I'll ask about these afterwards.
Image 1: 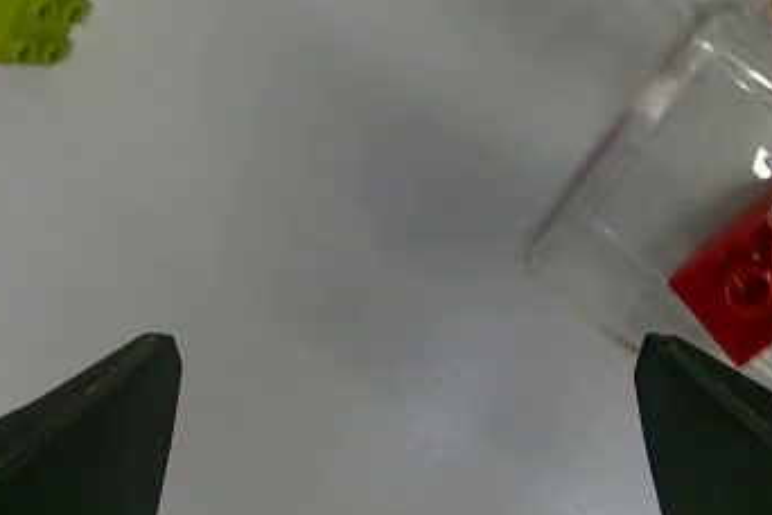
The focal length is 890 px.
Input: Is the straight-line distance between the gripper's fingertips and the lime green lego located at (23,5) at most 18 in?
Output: Yes
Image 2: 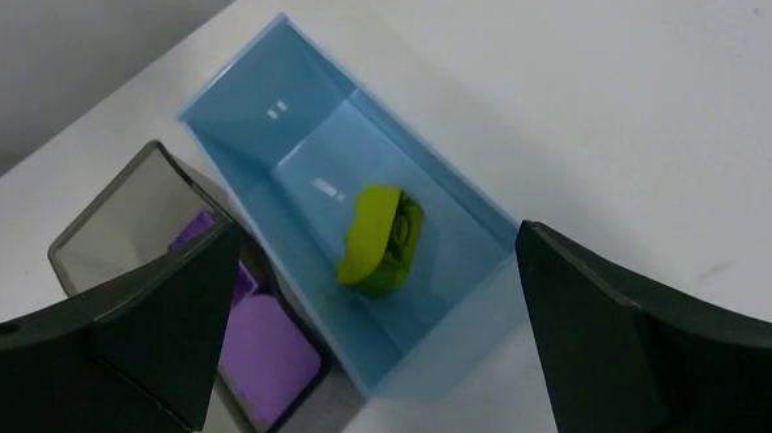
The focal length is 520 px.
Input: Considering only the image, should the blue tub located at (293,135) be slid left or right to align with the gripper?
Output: Right
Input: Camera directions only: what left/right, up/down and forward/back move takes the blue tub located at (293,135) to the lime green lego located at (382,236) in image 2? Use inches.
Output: Right: 2.1 in, down: 1.9 in and back: 3.0 in
